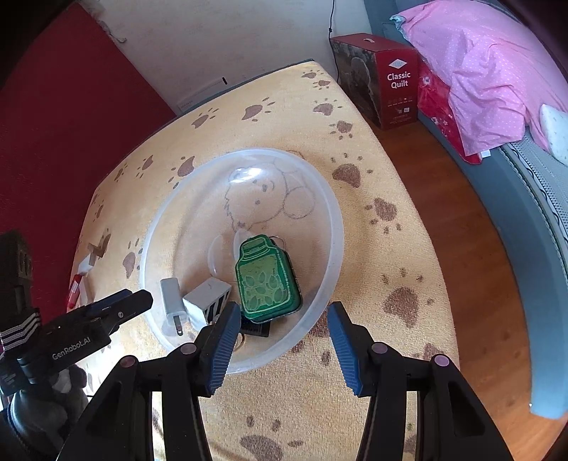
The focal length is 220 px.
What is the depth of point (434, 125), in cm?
85.7
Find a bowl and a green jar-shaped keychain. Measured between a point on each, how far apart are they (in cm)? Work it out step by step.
Bowl: at (271, 192), depth: about 23.1 cm
Green jar-shaped keychain: at (269, 292), depth: about 15.0 cm
Offset across the image: about 9.1 cm
Depth offset = 23.1 - 15.0 = 8.1 cm
Total distance = sqrt(offset across the image^2 + depth offset^2) = sqrt(9.1^2 + 8.1^2) = 12.2 cm
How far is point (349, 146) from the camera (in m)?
0.222
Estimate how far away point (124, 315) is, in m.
0.131
